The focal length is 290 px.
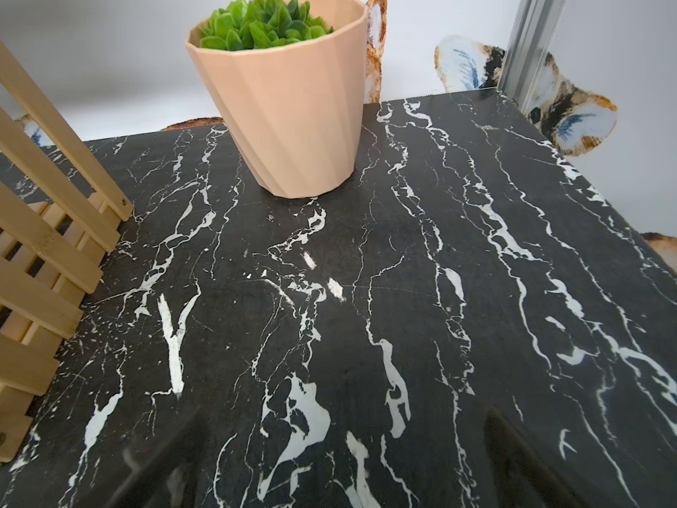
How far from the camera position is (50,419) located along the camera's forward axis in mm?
178

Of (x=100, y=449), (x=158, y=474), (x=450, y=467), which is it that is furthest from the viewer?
(x=100, y=449)

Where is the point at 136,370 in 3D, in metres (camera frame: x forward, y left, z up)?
(0.191, 0.133, -0.072)

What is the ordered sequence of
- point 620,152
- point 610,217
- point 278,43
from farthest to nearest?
point 620,152 → point 610,217 → point 278,43

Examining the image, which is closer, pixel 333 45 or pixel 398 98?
pixel 333 45

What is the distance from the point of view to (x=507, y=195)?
0.836 feet

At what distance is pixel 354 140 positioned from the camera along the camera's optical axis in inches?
10.01

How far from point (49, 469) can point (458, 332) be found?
0.25 metres

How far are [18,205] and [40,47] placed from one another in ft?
1.00

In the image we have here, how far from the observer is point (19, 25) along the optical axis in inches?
13.48

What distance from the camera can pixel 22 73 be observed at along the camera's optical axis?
0.683ft

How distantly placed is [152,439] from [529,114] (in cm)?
53.1

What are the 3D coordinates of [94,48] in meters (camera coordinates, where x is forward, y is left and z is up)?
(0.361, 0.300, 0.236)

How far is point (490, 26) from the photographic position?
1.208 ft

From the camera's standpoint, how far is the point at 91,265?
23.8 cm

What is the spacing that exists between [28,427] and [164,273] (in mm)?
114

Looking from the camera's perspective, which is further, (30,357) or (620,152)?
(620,152)

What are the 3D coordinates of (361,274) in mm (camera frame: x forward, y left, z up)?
(219, -18, -14)

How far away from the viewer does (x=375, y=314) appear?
197mm

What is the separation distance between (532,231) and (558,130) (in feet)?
0.71

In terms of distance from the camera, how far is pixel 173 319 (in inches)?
8.34

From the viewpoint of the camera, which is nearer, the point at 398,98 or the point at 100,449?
the point at 100,449

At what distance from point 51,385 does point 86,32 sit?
1.242ft
